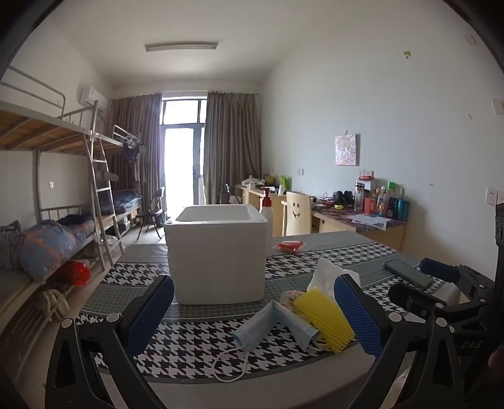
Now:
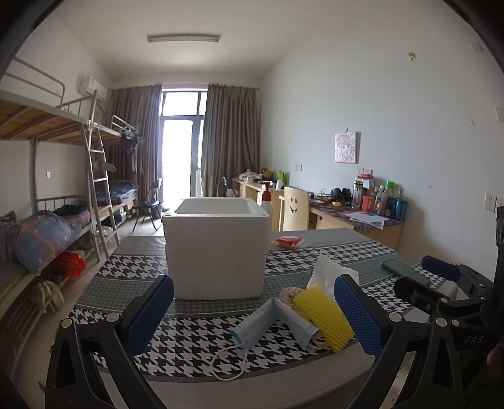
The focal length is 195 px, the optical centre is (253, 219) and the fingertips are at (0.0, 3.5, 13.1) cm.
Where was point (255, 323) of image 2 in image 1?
[256, 326]
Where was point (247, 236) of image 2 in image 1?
[247, 242]
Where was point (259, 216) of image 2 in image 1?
[258, 221]
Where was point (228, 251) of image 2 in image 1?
[229, 257]
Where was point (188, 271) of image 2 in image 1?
[190, 277]
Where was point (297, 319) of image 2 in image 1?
[297, 322]
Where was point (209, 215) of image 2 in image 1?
[210, 222]
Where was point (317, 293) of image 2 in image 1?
[317, 295]
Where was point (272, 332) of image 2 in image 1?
[273, 334]
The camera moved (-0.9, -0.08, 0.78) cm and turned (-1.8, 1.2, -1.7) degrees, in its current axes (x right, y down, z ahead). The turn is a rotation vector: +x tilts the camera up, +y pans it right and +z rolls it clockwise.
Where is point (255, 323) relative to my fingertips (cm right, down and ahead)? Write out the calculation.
Match in image 1: (256, 326)
Lens distortion: too large to triangulate
Depth by eye ≈ 24.1 cm
Right of the camera ≈ 0.3 cm
Down from the camera ≈ 14.4 cm
From the fingertips = (right, down, depth) − fingertips = (0.3, 14.4, 24.1) − (0.0, 3.5, 13.1) = (0.3, 10.9, 11.0) cm
Would closing now pinch that exact spot? no
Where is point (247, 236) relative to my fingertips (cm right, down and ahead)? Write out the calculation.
Match in image 1: (247, 242)
Lens distortion: small
Corrected for the turn = (247, 242) rotated by (1.8, -1.2, 1.7) degrees = (242, 236)
Shift in x = 242 − 247 = -5 px, too small to triangulate
Depth by eye ≈ 30.9 cm
Right of the camera = (x − centre x) × depth / focal length = (247 − 253) × 30.9 / 195 = -1.0 cm
Down from the camera = (y − centre y) × depth / focal length = (236 − 219) × 30.9 / 195 = 2.7 cm
From the fingertips = (right, down, depth) − fingertips = (-1.0, 2.7, 30.9) − (0.0, 3.5, 13.1) = (-1.0, -0.8, 17.8) cm
Would closing now pinch that exact spot? no
